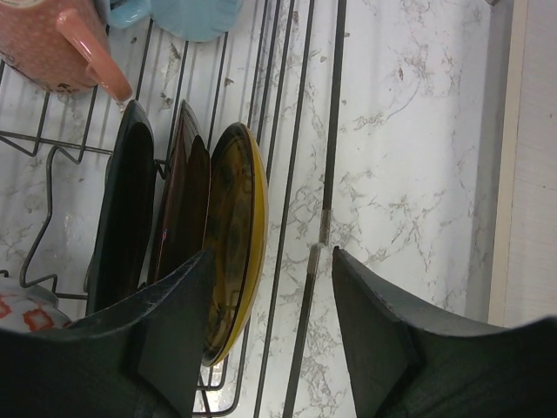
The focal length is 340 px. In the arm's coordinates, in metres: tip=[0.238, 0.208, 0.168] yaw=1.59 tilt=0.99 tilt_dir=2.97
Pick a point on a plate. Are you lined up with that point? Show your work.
Plate: pixel (231, 296)
Going straight down, the gripper lands at: (265, 256)
Error right in the image ≈ -0.013 m
Error up in the image ≈ -0.021 m
Image right, in the arm's axes = (cos(yaw), sin(yaw)) = (cos(1.59), sin(1.59)) = (-0.019, 1.000)
Image up, in the arm's axes = (-sin(yaw), cos(yaw)) = (-1.000, -0.019)
Move = error right × image right + error up × image up = -0.013 × (-0.019, 1.000) + (-0.021) × (-1.000, -0.019) = (0.021, -0.013) m
Target = tip + move = (0.238, 0.208) + (0.021, -0.013) = (0.259, 0.195) m
Distance to move = √(0.021² + (-0.013)²) = 0.025 m
Lined up (within 0.02 m)? 0.025 ≥ 0.02, so no
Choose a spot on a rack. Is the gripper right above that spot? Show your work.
Rack: pixel (215, 380)
Going straight down, the gripper lands at: (265, 256)
Error right in the image ≈ -0.009 m
Error up in the image ≈ -0.110 m
Image right, in the arm's axes = (cos(yaw), sin(yaw)) = (cos(1.59), sin(1.59)) = (-0.019, 1.000)
Image up, in the arm's axes = (-sin(yaw), cos(yaw)) = (-1.000, -0.019)
Move = error right × image right + error up × image up = -0.009 × (-0.019, 1.000) + (-0.110) × (-1.000, -0.019) = (0.110, -0.007) m
Target = tip + move = (0.238, 0.208) + (0.110, -0.007) = (0.348, 0.201) m
Distance to move = √(0.110² + (-0.007)²) = 0.110 m
Lined up (within 0.02 m)? 0.110 ≥ 0.02, so no
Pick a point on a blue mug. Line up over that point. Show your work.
Blue mug: pixel (197, 21)
Going straight down, the gripper lands at: (265, 256)
Error right in the image ≈ -0.030 m
Error up in the image ≈ 0.172 m
Image right, in the arm's axes = (cos(yaw), sin(yaw)) = (cos(1.59), sin(1.59)) = (-0.019, 1.000)
Image up, in the arm's axes = (-sin(yaw), cos(yaw)) = (-1.000, -0.019)
Move = error right × image right + error up × image up = -0.030 × (-0.019, 1.000) + 0.172 × (-1.000, -0.019) = (-0.171, -0.033) m
Target = tip + move = (0.238, 0.208) + (-0.171, -0.033) = (0.067, 0.175) m
Distance to move = √((-0.171)² + (-0.033)²) = 0.174 m
Lined up already (within 0.02 m)? 0.174 ≥ 0.02, so no
